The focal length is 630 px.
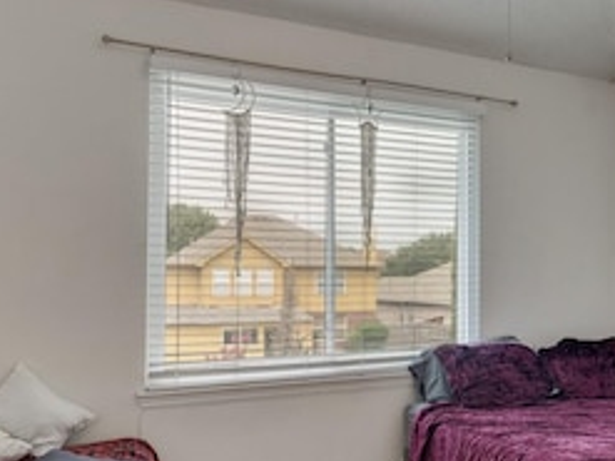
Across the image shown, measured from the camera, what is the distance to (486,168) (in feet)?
12.5

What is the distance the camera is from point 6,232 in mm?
3018

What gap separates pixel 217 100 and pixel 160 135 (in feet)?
1.11

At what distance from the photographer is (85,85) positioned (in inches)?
125

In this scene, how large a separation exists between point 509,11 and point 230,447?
2.72m

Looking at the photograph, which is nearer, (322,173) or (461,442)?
(461,442)

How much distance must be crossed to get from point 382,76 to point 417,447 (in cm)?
206

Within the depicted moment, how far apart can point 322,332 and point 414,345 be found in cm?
59

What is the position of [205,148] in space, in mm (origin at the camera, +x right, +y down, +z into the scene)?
(-468, -389, 3328)

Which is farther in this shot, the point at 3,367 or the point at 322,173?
the point at 322,173

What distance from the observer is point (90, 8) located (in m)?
3.21

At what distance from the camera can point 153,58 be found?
10.6ft

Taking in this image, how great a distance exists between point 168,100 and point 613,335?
125 inches

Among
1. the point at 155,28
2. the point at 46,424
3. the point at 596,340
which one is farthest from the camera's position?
the point at 596,340

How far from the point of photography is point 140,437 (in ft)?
10.1

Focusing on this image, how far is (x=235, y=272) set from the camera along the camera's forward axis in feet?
10.9

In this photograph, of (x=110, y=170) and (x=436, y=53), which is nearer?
(x=110, y=170)

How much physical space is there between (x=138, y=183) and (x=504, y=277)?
2160 mm

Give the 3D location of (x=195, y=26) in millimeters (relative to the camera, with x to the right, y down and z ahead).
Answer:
(-504, -980, 3339)

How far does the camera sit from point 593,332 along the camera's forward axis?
3.99 meters

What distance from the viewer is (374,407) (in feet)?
11.3

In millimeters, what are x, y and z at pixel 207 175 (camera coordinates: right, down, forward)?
(-458, -254, 3321)

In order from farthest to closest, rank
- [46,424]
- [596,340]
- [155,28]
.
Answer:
[596,340]
[155,28]
[46,424]
